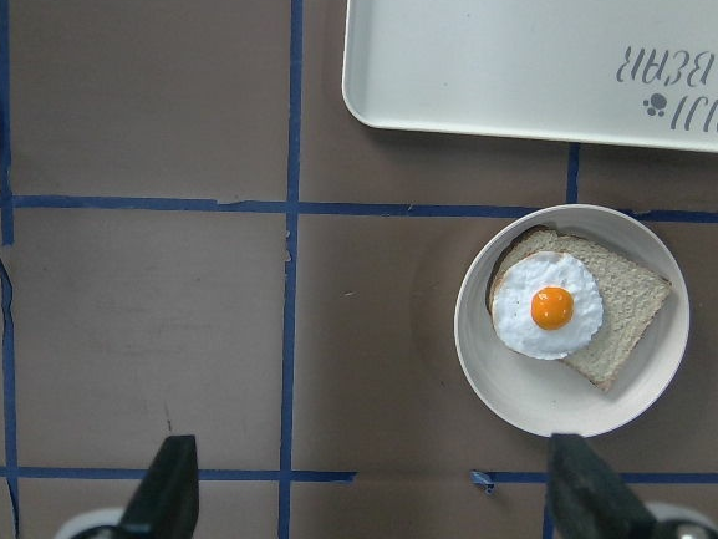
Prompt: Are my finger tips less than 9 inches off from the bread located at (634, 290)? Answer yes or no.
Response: No.

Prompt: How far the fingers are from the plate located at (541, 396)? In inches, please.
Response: 15.8 inches in a straight line.

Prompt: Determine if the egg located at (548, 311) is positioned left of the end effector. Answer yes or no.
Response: No.

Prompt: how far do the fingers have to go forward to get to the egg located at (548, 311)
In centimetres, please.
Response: About 31.0 centimetres, forward only.

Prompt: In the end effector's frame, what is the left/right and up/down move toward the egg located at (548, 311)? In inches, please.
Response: Move the gripper 6.6 inches right and 1.3 inches down.

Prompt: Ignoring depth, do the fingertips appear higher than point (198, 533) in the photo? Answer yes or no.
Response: Yes.

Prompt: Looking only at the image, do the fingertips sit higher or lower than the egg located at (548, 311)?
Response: The fingertips are lower in the image.

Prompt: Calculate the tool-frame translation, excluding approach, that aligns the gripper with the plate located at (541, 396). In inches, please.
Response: Move 7.0 inches right and 4.6 inches down.

